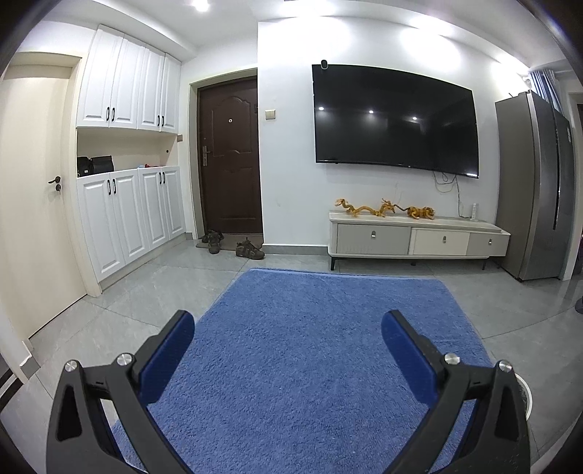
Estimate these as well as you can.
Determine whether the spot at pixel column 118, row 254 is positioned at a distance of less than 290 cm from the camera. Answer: Yep.
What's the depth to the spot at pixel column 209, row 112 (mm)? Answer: That's 2279 mm.
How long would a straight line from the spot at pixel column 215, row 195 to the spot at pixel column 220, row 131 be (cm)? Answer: Close to 79.2 cm.
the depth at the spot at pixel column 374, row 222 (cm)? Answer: Somewhere near 152.7 cm.
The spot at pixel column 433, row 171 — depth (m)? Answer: Roughly 1.560 m from the viewpoint.
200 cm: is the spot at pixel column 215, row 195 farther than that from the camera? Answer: Yep.
